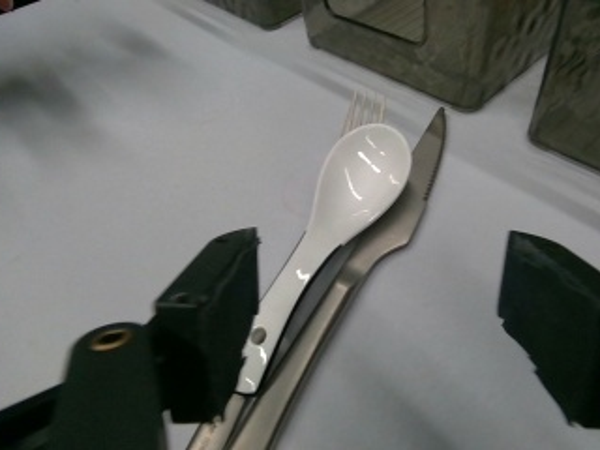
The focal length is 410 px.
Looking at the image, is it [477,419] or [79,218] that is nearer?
[477,419]

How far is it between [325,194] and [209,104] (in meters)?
0.14

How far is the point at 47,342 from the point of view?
0.19 metres

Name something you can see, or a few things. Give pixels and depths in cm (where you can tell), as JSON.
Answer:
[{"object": "fork", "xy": [360, 105]}, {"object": "metal knife", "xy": [392, 225], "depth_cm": 18.6}, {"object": "white spoon", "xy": [340, 203], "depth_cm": 18.8}]

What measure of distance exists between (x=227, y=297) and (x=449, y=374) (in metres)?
0.10

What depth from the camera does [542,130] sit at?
191 millimetres

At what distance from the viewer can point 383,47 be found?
0.804 ft

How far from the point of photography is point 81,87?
33.8 centimetres

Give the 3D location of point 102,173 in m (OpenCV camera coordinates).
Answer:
(-0.120, -0.032, 0.261)

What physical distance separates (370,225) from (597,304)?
128mm

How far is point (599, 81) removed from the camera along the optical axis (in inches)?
6.16

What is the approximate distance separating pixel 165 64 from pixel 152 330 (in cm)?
31.4

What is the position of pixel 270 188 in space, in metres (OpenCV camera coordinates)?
(-0.015, -0.020, 0.221)

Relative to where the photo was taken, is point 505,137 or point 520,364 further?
point 505,137

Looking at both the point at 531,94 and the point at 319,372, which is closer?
the point at 319,372

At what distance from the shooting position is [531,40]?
0.728 ft

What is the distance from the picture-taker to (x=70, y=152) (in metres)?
0.28

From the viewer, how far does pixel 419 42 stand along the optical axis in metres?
0.22
